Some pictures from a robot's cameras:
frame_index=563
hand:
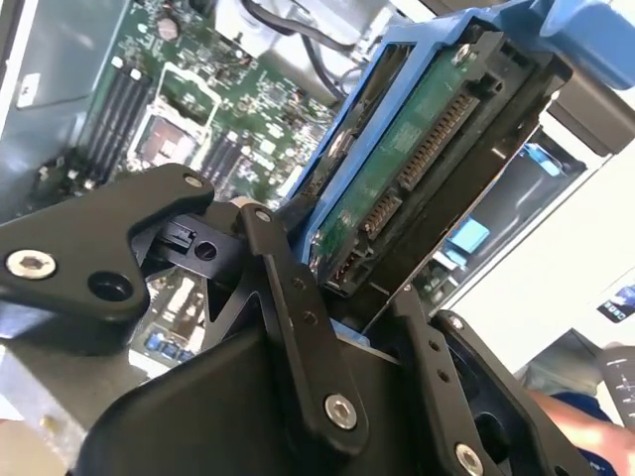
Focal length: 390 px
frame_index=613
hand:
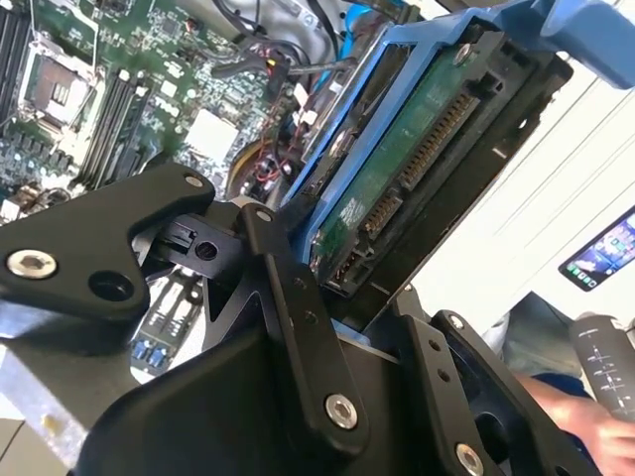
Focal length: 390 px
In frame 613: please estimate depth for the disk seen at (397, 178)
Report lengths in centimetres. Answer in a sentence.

That's 10.6 cm.

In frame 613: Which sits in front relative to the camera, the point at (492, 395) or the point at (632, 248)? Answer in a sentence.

Pretty sure it's the point at (492, 395).

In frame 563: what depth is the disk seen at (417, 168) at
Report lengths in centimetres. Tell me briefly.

About 10.4 cm from the camera.

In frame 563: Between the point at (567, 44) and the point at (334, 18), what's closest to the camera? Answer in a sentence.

I'd say the point at (567, 44).

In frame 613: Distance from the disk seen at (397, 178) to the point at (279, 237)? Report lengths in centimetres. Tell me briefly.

Straight line: 3.6 cm.

